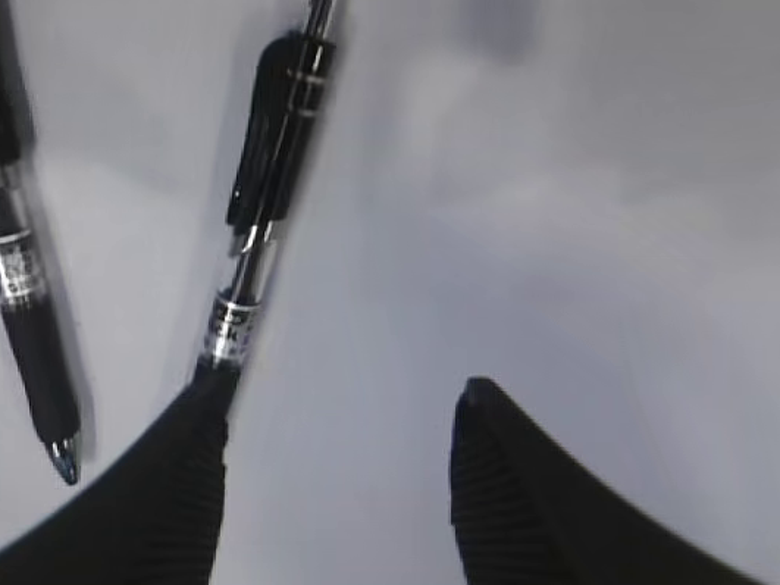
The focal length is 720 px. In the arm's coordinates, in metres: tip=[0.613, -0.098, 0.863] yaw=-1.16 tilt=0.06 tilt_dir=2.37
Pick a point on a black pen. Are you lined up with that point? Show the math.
Black pen: at (295, 63)
Spot straight below the gripper: (343, 233)
Offset right in the image: about -0.012 m
Offset up in the image: about 0.043 m
Image right, in the arm's axes = (cos(yaw), sin(yaw)) = (cos(-1.16), sin(-1.16)) = (0.399, -0.917)
Image up, in the arm's axes = (-sin(yaw), cos(yaw)) = (0.917, 0.399)
Move = offset right * image right + offset up * image up = -0.012 * (0.399, -0.917) + 0.043 * (0.917, 0.399) = (0.035, 0.028) m
Target = tip + move = (0.613, -0.098) + (0.035, 0.028) = (0.648, -0.070) m
Distance to move = sqrt(0.035^2 + 0.028^2) = 0.045 m
Lined up (within 0.02 m)? 0.045 >= 0.02, so no
